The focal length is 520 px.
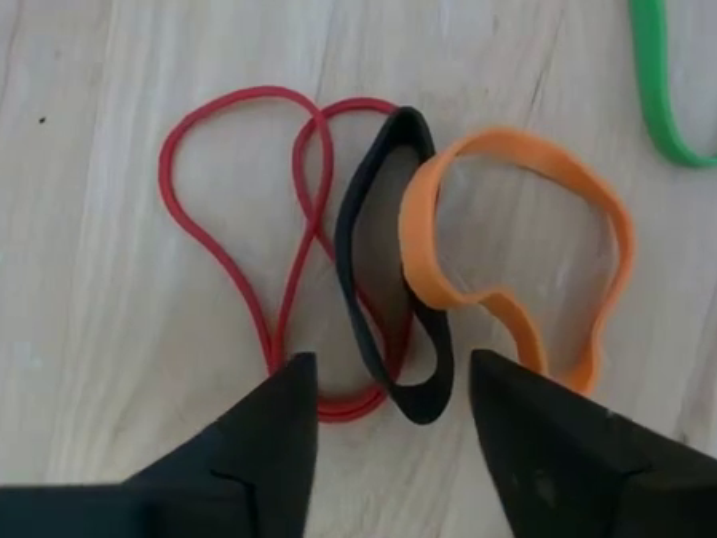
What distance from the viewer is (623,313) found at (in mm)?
121

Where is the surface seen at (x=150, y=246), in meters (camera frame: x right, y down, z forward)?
(-0.048, -0.005, 0.118)

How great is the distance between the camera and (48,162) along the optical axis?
0.380 ft

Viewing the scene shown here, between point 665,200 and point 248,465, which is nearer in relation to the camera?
point 248,465

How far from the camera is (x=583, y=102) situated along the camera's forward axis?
0.116m

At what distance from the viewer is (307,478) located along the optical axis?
0.087 metres

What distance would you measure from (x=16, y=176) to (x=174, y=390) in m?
0.061

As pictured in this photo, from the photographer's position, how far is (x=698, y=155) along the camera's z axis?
0.382ft

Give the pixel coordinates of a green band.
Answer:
(705, 80)

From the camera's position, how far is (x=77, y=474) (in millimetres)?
123

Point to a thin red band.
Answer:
(246,224)

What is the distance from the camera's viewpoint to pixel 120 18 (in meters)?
0.113

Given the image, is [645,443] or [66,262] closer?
[645,443]

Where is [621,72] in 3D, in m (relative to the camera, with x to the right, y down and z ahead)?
(0.058, -0.043, 0.116)

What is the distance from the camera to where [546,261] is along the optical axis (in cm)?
11.9

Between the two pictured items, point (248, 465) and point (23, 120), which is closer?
point (248, 465)

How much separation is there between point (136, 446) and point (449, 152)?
0.324ft

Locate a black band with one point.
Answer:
(379, 272)

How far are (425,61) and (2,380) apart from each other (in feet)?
0.407

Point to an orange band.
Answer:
(530,241)

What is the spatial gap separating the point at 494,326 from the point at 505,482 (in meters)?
0.040
